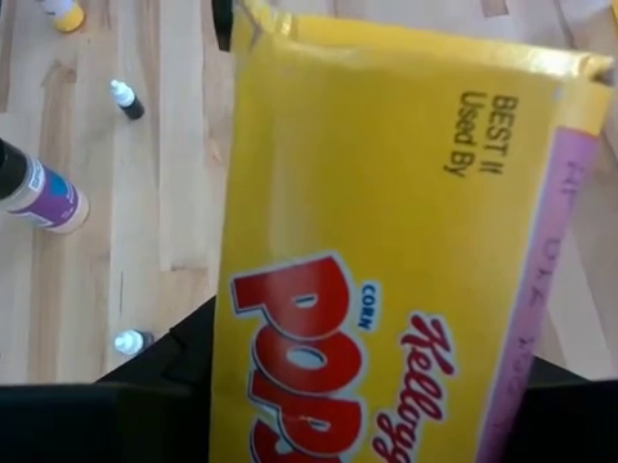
Which sits further from the lens, the spot at (165,317) or the spot at (605,43)? the spot at (605,43)
Find the distance between the spot at (79,323) and the camera. No need to be exact. 349 millimeters
Depth-wise, which is further back, the spot at (374,199) or the spot at (191,291)? the spot at (191,291)
I want to know how far the spot at (122,318) is from the camera. No need to be exact. 349 millimeters
From the camera's point of view, is the spot at (102,315) more than 190 millimeters away? yes
